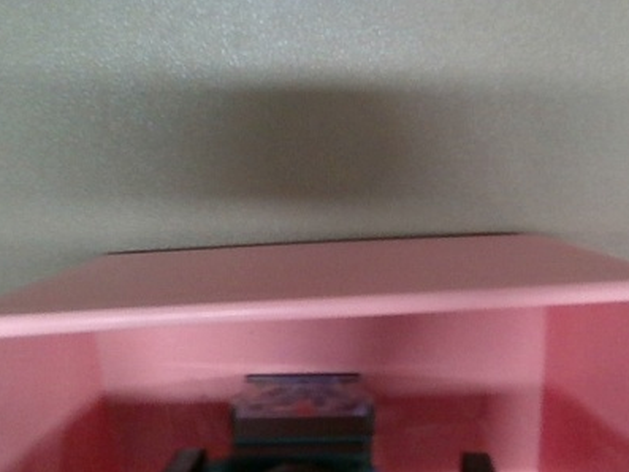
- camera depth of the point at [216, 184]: 0.170 metres
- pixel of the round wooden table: can't see any round wooden table
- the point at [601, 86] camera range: 0.166 metres
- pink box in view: YES
